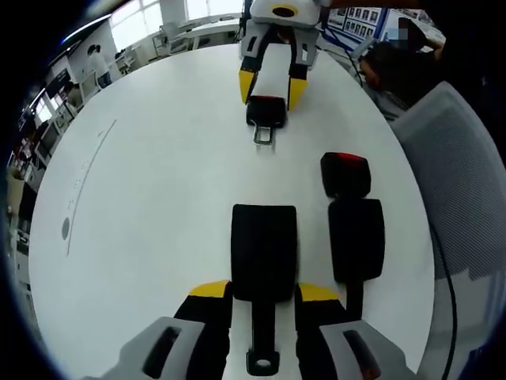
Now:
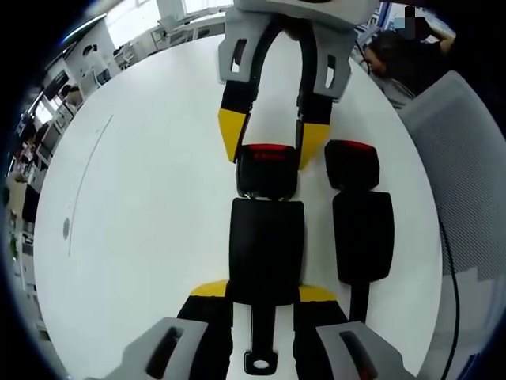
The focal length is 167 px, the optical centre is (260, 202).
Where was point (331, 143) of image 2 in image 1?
[326, 156]
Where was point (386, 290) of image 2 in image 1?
[379, 289]
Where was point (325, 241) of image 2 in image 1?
[321, 244]
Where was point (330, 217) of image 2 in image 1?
[326, 222]
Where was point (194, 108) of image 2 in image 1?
[195, 117]
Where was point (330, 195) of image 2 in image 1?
[325, 203]
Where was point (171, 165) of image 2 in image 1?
[174, 171]
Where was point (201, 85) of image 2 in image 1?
[202, 94]
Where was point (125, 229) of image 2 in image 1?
[127, 233]
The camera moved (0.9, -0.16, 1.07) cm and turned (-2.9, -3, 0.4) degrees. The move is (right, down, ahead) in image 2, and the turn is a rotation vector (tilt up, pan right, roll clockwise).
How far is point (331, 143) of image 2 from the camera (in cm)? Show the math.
Same point in image 1: (326, 156)
Lens distortion: too large to triangulate
Estimated depth ≈ 14.0 cm
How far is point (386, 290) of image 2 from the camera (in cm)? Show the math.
Same point in image 1: (379, 289)
Lens distortion: too large to triangulate
Estimated depth ≈ 11.4 cm
